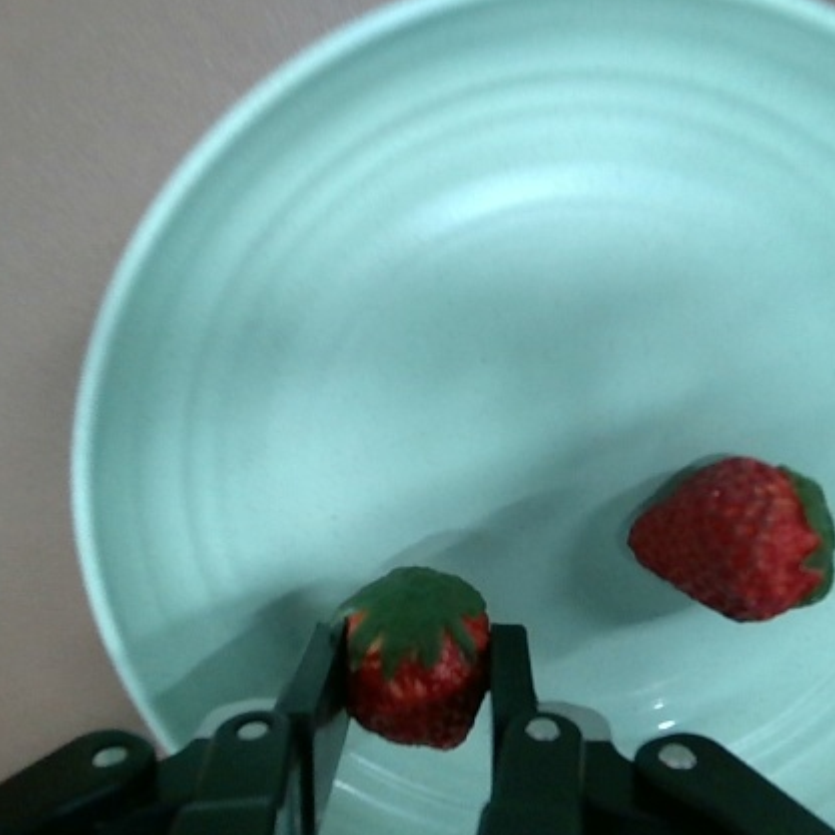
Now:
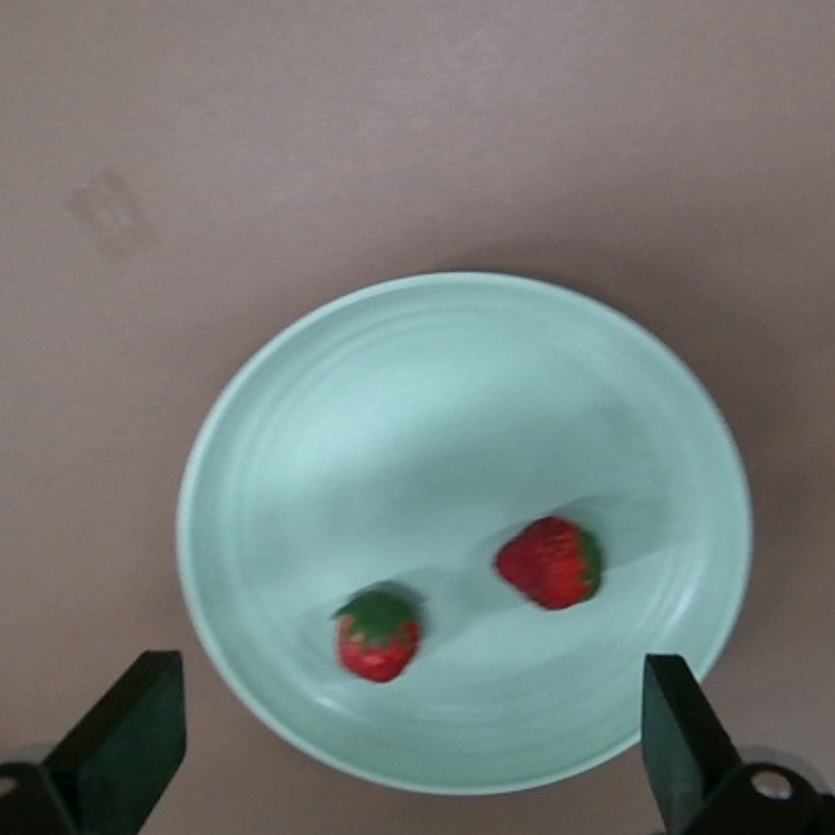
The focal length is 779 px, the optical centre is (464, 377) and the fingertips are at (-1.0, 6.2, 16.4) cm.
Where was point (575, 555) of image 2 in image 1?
[796, 521]
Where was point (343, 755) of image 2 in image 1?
out of view
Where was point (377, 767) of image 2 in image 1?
out of view
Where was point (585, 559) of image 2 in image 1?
[814, 529]
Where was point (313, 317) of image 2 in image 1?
[325, 52]
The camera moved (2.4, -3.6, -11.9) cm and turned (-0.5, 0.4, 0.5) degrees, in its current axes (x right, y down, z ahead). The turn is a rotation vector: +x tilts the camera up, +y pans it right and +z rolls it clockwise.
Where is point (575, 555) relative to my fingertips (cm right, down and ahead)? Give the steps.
In image 1: (796, 521)
Lens distortion: small
Without the rotation = (796, 521) rotated by (0.5, -0.4, -0.5) degrees = (790, 511)
Disparity in x = 790 - 575 = 215 px
Pixels from centre = 790 - 464 = 326 px
Depth = (focal length * move right - pixels from centre * move ahead) / disparity = (779 * 2.4 - 326 * (-11.9)) / 215 = (1869.6 - (-3879.4)) / 215 = 5749 / 215 = 26.7 cm
Right of the camera = (x - centre x) * depth / focal length = (575 - 464) * 26.7 / 779 = 3.8 cm
Down from the camera = (y - centre y) * depth / focal length = (555 - 377) * 26.7 / 779 = 6.1 cm
From the fingertips = (right, down, depth) - fingertips = (3.8, 6.1, 26.7) - (-1.0, 6.2, 16.4) = (4.8, -0.1, 10.3) cm
If I closed now, would that point be between the fingertips? no
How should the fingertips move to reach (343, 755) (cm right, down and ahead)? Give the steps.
In image 1: out of view, so can't triangulate
Depth by eye ~ 29.1 cm
Right of the camera ~ -4.6 cm
Down from the camera ~ 14.3 cm
From the fingertips = (right, down, depth) - fingertips = (-4.6, 14.3, 29.1) - (-1.0, 6.2, 16.4) = (-3.6, 8.1, 12.7) cm
If I closed now, would that point be between the fingertips? no
